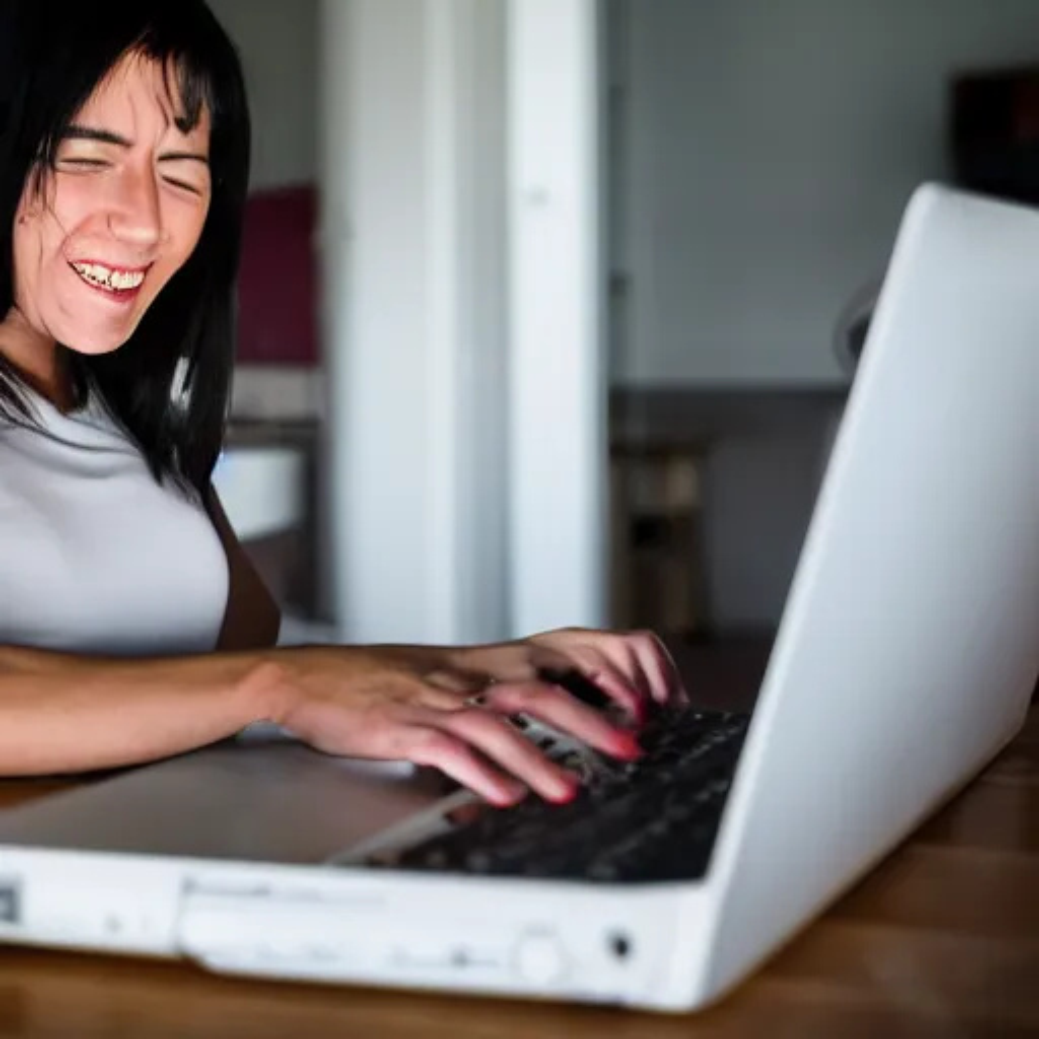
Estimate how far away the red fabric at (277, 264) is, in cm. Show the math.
Opposite edges: (278, 188), (277, 362)
Physical size: about 28.4 cm
Apparent size = sqrt((278 - 277)^2 + (362 - 188)^2) = 174 px
Focal length: about 2530 px
Distance from the camera = focal length * physical size / apparent size = 2530 * 28.4 / 174 = 412.9 cm
